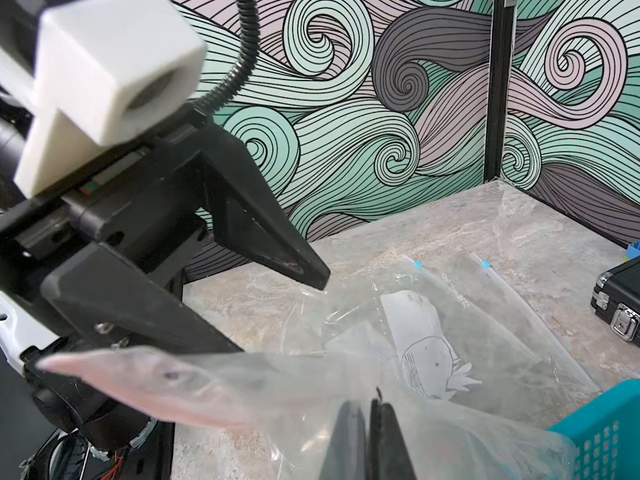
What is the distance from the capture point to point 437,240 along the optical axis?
64.9 cm

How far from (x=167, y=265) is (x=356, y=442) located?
131 millimetres

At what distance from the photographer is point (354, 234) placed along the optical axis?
2.338 feet

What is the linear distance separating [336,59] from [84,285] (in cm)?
60.8

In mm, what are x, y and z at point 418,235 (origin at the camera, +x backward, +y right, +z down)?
(-673, 199, -10)

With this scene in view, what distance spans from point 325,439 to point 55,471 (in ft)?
1.526

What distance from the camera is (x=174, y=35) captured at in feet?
0.298

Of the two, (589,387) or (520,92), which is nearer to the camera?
(589,387)

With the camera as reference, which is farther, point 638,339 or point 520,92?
point 520,92

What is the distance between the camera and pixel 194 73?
0.329 ft

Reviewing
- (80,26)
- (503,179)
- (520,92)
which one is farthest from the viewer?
(503,179)

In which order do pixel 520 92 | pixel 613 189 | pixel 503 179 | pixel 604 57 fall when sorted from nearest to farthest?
pixel 604 57 → pixel 613 189 → pixel 520 92 → pixel 503 179

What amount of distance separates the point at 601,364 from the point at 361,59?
0.588 m

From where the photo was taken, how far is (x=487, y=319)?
481 mm

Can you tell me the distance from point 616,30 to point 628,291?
0.391 m

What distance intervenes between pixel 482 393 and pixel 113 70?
0.444 metres

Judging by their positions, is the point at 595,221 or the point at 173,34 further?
the point at 595,221

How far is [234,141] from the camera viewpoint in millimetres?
174

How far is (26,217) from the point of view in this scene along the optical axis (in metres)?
0.137

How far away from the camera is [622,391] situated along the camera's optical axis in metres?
0.264

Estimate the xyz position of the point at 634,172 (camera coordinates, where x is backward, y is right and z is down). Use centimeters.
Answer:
(-51.6, 53.0, -10.6)

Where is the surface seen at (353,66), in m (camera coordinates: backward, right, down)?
(-0.646, 0.068, -0.306)

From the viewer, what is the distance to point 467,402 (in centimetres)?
39.4
